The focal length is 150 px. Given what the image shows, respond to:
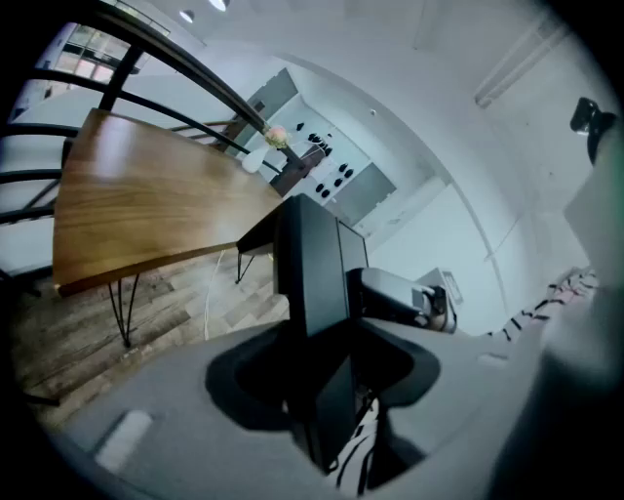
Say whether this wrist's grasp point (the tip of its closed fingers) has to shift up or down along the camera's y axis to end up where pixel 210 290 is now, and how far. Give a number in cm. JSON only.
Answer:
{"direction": "down", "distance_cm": 27.7}

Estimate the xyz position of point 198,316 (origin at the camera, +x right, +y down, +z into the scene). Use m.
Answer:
(-0.819, 0.466, 0.796)

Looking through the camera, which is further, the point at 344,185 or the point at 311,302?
the point at 344,185

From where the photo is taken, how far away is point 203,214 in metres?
0.362

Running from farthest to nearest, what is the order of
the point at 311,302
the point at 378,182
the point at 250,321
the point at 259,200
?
the point at 378,182
the point at 250,321
the point at 259,200
the point at 311,302

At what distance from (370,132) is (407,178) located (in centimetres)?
164.0

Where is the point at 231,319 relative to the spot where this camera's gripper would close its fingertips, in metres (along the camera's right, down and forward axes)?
(-0.681, 0.501, 0.882)

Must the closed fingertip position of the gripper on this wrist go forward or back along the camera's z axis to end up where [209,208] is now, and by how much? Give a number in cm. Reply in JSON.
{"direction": "forward", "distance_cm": 28.8}

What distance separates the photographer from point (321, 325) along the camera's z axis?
0.090 m

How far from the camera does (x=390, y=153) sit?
11.278ft

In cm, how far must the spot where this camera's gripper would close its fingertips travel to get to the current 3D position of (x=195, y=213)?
44.3

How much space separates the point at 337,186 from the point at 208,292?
410.9 centimetres

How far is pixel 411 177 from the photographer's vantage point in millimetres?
3497

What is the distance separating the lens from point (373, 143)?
135.87 inches

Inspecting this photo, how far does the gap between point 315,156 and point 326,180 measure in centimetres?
245.1

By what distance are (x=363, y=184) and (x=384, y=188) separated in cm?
63.6

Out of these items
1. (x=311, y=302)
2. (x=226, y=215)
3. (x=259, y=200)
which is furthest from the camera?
(x=259, y=200)

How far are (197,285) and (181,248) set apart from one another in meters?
0.967

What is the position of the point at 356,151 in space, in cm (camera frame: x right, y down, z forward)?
(111.3, -280.4, 372.6)

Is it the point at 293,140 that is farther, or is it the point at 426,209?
the point at 293,140

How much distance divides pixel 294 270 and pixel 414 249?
159.9cm

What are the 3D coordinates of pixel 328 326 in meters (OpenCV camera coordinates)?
(0.007, 0.053, 0.093)

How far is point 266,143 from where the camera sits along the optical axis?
2.788 feet

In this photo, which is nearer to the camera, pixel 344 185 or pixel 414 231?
pixel 414 231

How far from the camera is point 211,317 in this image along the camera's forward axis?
869 mm

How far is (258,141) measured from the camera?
145.29 inches

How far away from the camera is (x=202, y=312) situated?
841 millimetres
